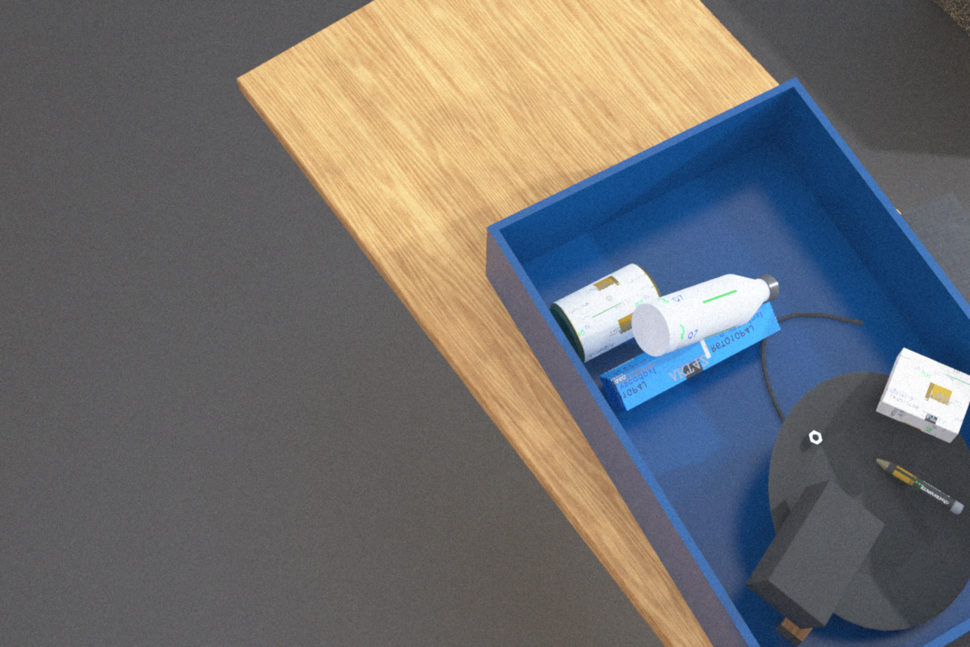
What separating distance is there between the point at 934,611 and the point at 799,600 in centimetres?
20.4

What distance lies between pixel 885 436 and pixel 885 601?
0.176 m

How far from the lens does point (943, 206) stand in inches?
65.47

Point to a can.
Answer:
(604, 310)

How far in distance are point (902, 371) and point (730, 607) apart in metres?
0.325

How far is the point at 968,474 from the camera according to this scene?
1.509m

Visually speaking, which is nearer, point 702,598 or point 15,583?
point 702,598

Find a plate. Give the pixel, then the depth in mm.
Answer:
(916, 524), 1492 mm

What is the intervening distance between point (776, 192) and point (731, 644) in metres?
0.558

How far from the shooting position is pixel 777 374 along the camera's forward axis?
1570 mm

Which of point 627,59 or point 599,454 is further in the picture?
point 627,59

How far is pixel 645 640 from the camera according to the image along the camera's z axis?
2.271 metres

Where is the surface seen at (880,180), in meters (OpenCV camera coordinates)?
(0.739, -0.267, 2.624)

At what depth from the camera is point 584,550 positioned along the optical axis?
2.330 m

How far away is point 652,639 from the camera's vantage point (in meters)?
2.272

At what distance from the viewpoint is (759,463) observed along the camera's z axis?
1.527 meters

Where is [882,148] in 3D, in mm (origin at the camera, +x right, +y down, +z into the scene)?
(750, -331, 2652)

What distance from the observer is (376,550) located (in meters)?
2.326
